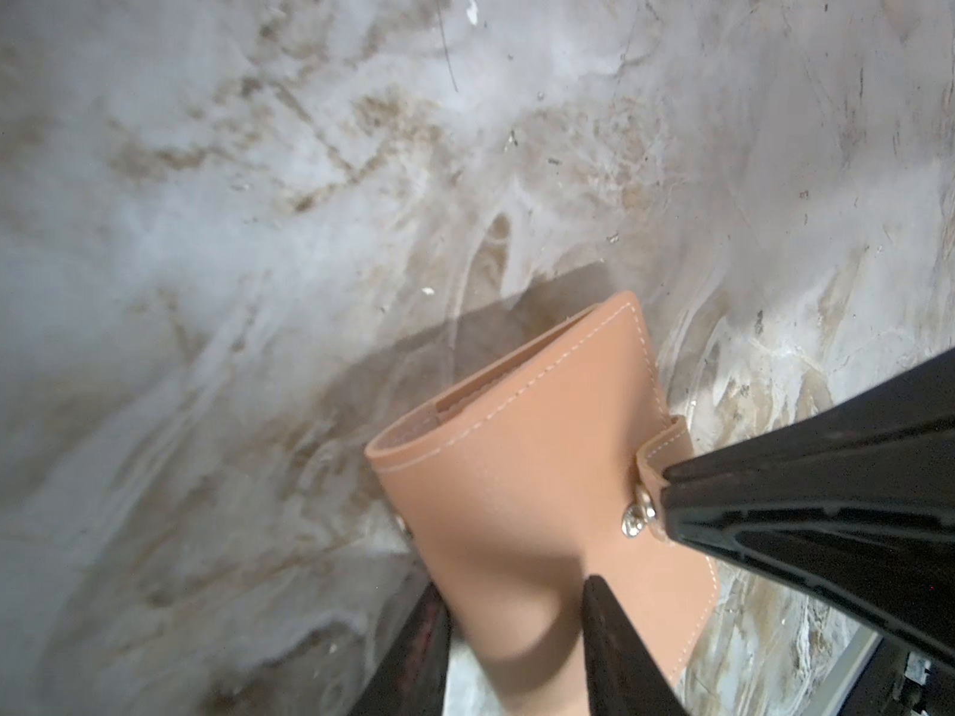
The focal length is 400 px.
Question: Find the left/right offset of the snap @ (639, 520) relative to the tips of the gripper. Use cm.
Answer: Probably 3.4cm right.

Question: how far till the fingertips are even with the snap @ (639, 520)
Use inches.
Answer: Around 0.7in to go.

